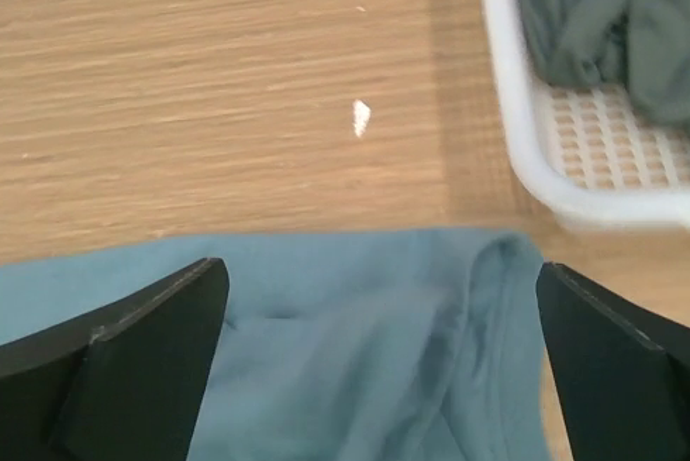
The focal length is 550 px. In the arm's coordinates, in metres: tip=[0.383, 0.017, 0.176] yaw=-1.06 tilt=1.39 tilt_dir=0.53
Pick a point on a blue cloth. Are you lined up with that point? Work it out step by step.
Blue cloth: at (368, 419)
Going straight down, the gripper lands at: (417, 397)
Error right in the image ≈ -0.026 m
Error up in the image ≈ -0.011 m
Image right, in the arm's axes = (cos(yaw), sin(yaw)) = (cos(-1.06), sin(-1.06)) = (0.489, -0.872)
Image up, in the arm's axes = (-sin(yaw), cos(yaw)) = (0.872, 0.489)
Move = error right · image right + error up · image up = -0.026 · (0.489, -0.872) + (-0.011) · (0.872, 0.489) = (-0.022, 0.017) m
Goal = tip + move = (0.383, 0.017) + (-0.022, 0.017) = (0.361, 0.034) m
Length of the move = √((-0.022)² + 0.017²) = 0.028 m
Lined up (within 0.02 m)? 0.028 ≥ 0.02, so no
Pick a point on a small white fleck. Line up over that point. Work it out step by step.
Small white fleck: at (362, 112)
Going straight down, the gripper lands at: (417, 397)
Error right in the image ≈ -0.032 m
Error up in the image ≈ 0.186 m
Image right, in the arm's axes = (cos(yaw), sin(yaw)) = (cos(-1.06), sin(-1.06)) = (0.489, -0.872)
Image up, in the arm's axes = (-sin(yaw), cos(yaw)) = (0.872, 0.489)
Move = error right · image right + error up · image up = -0.032 · (0.489, -0.872) + 0.186 · (0.872, 0.489) = (0.147, 0.119) m
Goal = tip + move = (0.383, 0.017) + (0.147, 0.119) = (0.530, 0.136) m
Length of the move = √(0.147² + 0.119²) = 0.189 m
Already lined up (within 0.02 m)? 0.189 ≥ 0.02, so no
